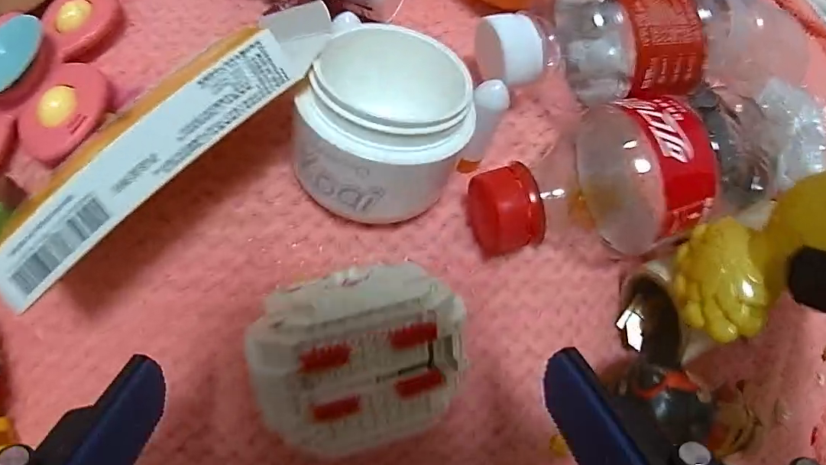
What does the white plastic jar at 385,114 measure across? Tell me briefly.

Just about 54 mm.

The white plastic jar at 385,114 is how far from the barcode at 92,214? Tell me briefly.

I get 92 mm.

